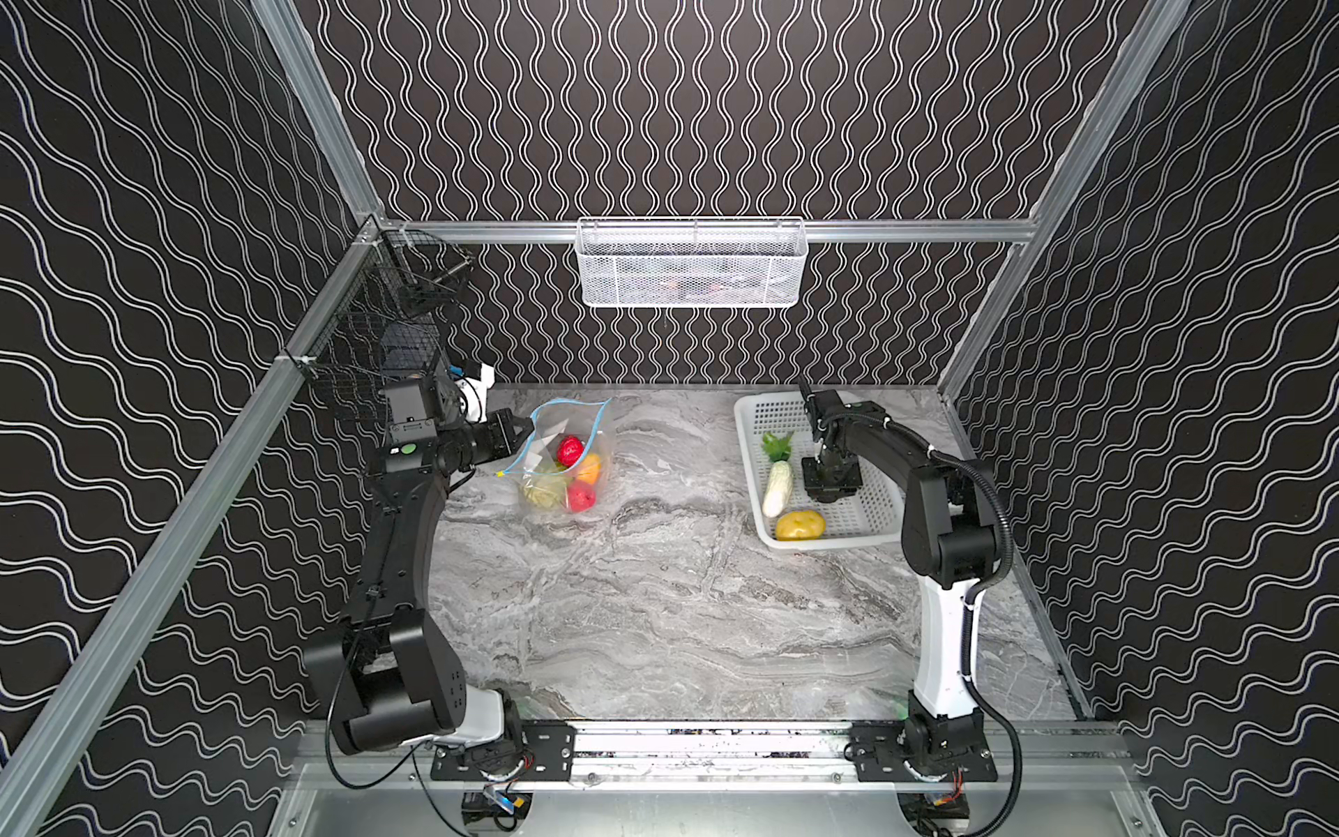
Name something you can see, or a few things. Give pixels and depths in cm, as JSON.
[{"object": "yellow toy potato", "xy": [794, 526], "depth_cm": 93.5}, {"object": "aluminium left side bar", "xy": [192, 509], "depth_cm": 56.5}, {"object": "aluminium back horizontal bar", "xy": [393, 233], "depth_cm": 92.6}, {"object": "aluminium base rail", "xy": [389, 770], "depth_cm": 43.5}]
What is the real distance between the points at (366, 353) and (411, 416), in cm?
43.1
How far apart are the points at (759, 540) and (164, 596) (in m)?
0.743
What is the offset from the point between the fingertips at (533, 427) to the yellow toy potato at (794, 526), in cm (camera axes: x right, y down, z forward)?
43.7, 17.4, 11.7
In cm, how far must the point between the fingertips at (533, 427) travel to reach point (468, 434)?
13.3
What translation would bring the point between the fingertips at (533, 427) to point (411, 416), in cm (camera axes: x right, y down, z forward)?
-9.2, -0.7, -19.8
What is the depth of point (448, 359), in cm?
119.7
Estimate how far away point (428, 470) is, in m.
0.560
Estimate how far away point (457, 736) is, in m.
0.542
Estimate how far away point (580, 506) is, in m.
0.964
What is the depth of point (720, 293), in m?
0.918
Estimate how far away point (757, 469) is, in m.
1.073
